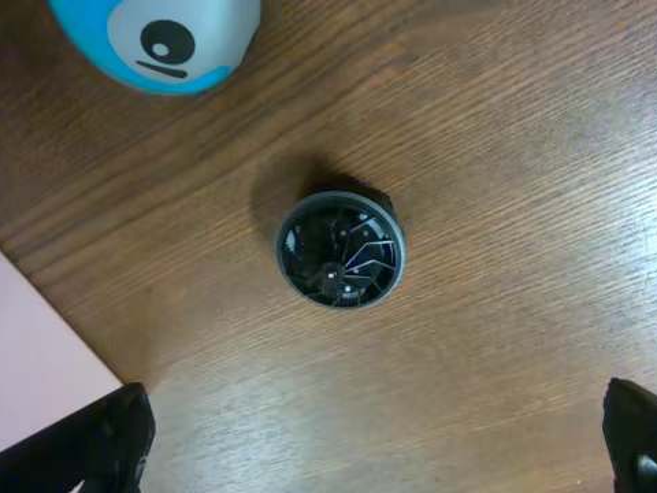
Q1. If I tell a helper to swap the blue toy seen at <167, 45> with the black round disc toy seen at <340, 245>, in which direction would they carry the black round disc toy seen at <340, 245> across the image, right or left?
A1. left

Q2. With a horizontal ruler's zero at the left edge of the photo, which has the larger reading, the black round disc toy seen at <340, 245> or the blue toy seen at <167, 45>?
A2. the black round disc toy

